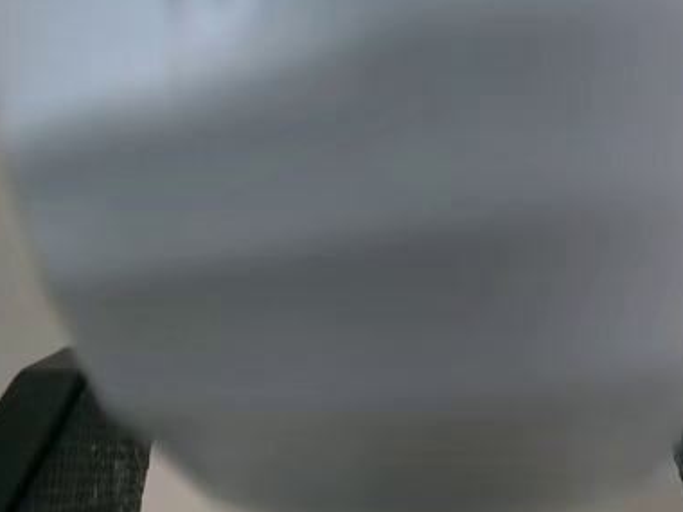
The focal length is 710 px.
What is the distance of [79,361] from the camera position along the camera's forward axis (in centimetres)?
7.5

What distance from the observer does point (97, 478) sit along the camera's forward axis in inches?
2.84

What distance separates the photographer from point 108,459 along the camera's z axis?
7.5 cm

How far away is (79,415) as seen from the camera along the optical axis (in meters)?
0.069
